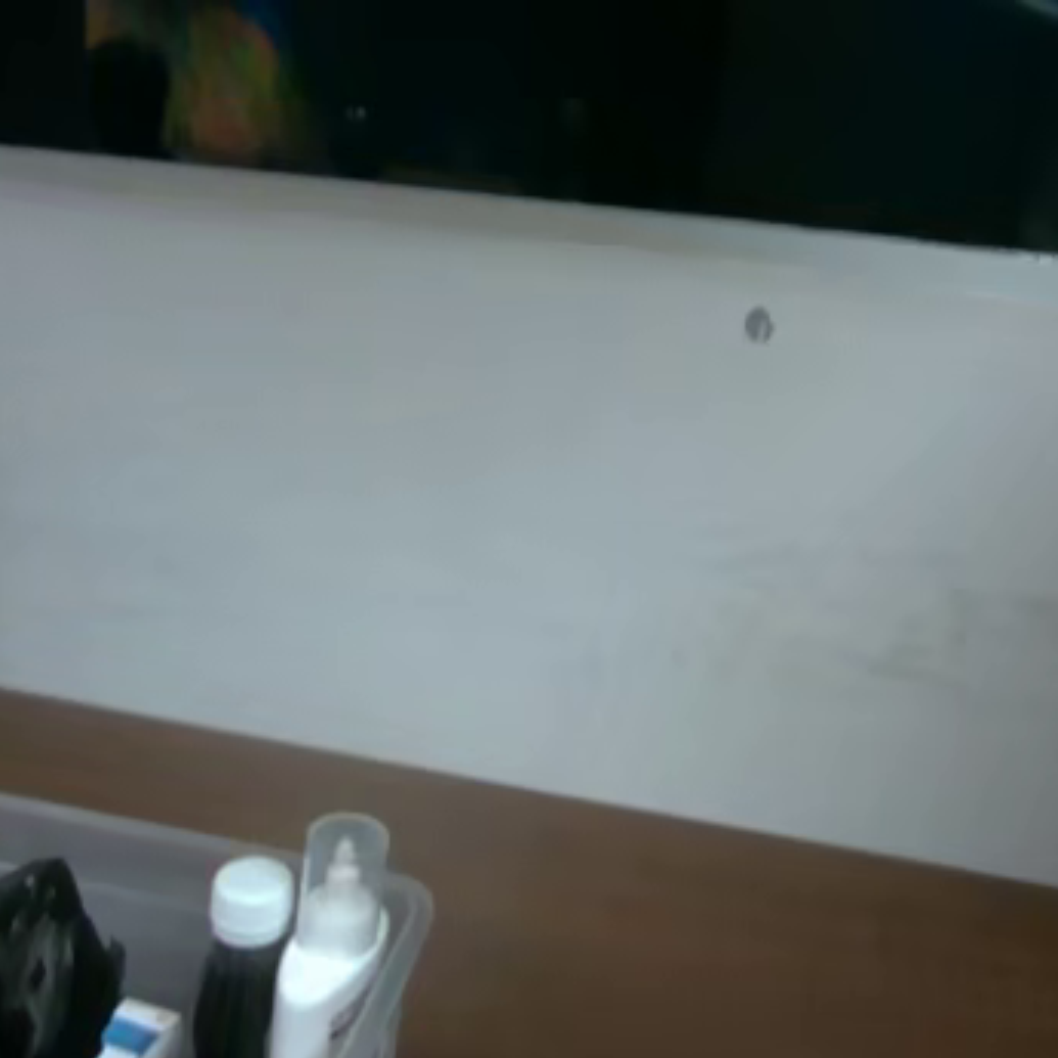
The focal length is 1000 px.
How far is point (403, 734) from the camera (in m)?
0.718
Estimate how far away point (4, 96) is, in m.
0.652
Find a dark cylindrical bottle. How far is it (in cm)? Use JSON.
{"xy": [256, 878], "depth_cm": 38.7}
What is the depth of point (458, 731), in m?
0.710
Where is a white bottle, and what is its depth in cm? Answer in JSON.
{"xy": [332, 961], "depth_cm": 37.1}
